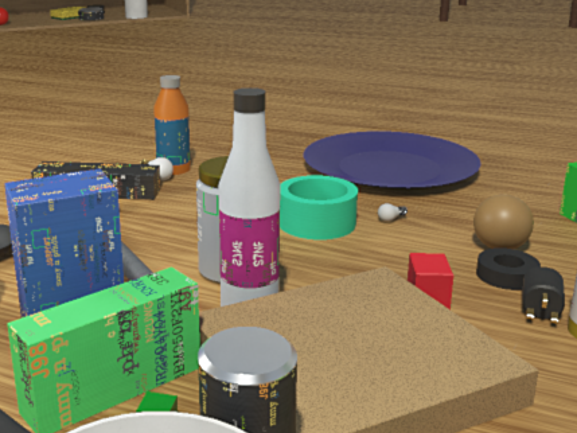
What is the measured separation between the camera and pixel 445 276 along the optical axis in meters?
0.793

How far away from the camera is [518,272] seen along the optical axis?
856 millimetres

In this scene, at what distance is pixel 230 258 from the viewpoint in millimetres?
755

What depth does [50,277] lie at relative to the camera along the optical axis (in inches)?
26.53

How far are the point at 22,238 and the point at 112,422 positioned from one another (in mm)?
232

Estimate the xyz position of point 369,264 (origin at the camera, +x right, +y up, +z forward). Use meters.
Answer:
(0.092, -0.055, 0.906)

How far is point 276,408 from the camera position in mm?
500

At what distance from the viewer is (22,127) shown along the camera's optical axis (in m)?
1.393

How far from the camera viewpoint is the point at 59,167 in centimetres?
108.1

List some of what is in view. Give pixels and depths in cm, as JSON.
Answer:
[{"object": "box", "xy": [379, 369], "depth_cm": 65.1}, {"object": "bottle", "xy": [172, 125], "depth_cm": 113.8}, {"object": "ball", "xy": [503, 222], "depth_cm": 91.0}]

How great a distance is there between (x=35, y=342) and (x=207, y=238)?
28.7 cm

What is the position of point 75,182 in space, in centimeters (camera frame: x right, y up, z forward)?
(-19.5, 3.1, 68.8)

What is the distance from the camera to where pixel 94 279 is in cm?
69.5
